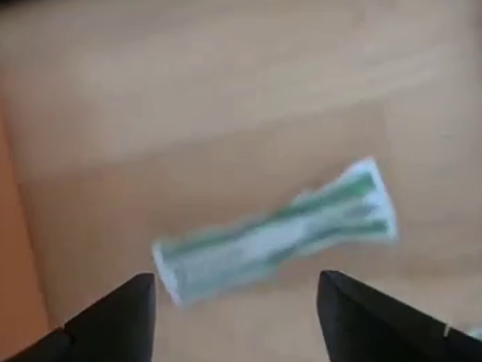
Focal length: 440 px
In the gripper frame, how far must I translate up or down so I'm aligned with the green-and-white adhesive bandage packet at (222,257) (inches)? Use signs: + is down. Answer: 0.8
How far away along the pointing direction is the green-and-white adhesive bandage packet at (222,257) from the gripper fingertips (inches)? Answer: 2.3
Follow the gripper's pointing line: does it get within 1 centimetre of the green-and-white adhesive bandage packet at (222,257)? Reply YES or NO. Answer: NO
